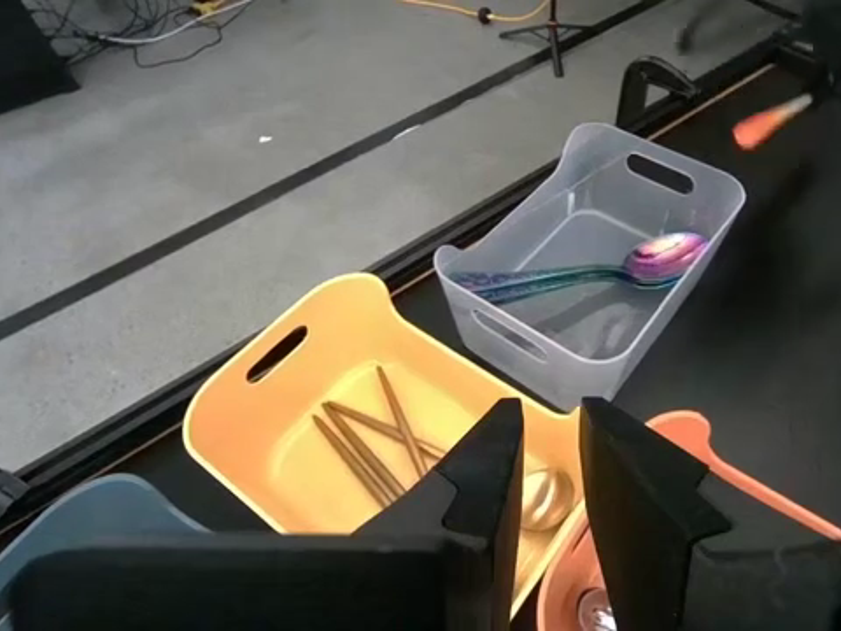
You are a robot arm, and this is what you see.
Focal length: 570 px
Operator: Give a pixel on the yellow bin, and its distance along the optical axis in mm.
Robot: (342, 412), 381 mm
